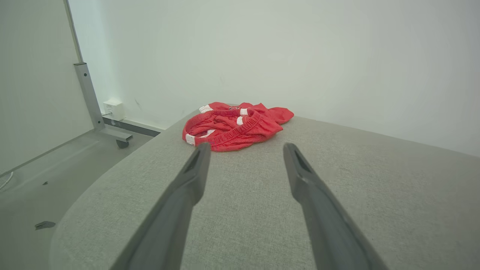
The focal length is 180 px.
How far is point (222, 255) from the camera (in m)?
0.198
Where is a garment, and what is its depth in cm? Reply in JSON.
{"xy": [234, 126], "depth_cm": 36.8}
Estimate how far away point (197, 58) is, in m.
0.732
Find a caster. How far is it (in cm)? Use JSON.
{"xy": [122, 144], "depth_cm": 87.7}
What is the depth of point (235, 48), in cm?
67.6
